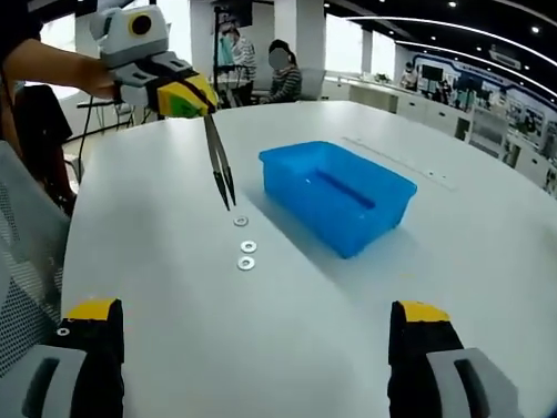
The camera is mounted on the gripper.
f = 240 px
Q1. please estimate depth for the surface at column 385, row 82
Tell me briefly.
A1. Close to 435.3 cm.

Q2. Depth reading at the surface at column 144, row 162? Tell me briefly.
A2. About 38.7 cm from the camera.

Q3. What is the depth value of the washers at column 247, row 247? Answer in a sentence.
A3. That's 22.5 cm.

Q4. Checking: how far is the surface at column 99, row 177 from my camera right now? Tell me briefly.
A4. Maybe 33.3 cm.

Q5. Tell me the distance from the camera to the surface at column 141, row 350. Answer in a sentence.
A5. It's 12.4 cm away.

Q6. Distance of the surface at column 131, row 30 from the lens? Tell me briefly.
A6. 14.7 cm.

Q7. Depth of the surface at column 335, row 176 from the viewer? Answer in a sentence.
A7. It's about 34.2 cm away.

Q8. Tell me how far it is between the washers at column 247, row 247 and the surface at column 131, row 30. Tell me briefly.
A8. Estimated: 25.6 cm.

